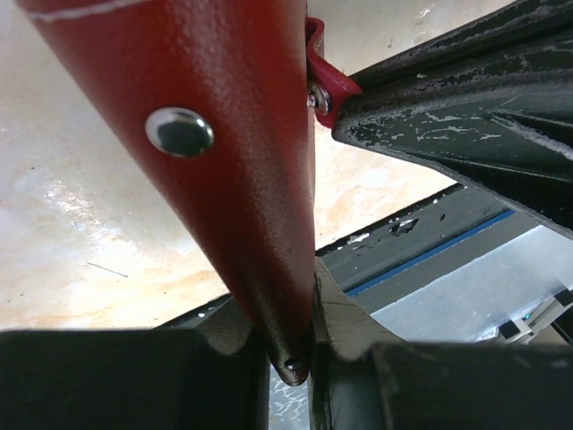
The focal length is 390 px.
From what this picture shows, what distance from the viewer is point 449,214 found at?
24.6 cm

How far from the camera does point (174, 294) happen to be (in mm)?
184

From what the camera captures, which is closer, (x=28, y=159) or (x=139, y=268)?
(x=28, y=159)

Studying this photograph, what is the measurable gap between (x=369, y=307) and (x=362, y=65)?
8.37 inches

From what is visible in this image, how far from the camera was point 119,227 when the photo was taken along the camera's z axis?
0.453 ft

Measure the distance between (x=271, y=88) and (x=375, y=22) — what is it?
3.72 inches

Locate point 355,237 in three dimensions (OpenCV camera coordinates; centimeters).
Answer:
(3.9, 1.3, 21.8)

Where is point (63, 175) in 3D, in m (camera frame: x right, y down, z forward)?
(-0.065, -0.012, 0.113)

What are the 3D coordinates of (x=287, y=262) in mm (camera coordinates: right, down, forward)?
(0, 8, 64)

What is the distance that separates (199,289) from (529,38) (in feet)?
0.537

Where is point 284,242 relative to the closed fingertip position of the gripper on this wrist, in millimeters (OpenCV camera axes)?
(-2, -15, -89)

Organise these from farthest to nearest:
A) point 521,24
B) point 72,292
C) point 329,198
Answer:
point 329,198, point 72,292, point 521,24

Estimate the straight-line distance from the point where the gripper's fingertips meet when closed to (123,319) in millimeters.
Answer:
90

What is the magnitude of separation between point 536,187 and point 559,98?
0.037 meters

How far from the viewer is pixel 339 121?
0.095 m

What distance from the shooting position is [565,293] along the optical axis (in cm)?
68.1

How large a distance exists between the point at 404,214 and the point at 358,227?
0.104 ft

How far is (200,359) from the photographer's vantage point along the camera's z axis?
0.130 feet

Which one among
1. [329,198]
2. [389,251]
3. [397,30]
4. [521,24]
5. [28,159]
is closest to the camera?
[521,24]

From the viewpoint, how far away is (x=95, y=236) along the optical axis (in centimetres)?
13.6

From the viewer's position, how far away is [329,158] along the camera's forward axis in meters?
0.159

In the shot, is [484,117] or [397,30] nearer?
[484,117]

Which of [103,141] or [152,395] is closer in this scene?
[152,395]

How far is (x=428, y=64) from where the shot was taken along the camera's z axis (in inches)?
3.26

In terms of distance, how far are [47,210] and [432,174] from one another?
0.175m

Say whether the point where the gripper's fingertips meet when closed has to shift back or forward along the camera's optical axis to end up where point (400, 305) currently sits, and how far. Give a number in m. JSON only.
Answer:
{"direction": "forward", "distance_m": 0.181}

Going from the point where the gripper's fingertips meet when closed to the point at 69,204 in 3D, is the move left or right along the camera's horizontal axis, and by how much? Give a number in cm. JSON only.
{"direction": "left", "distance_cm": 7.0}
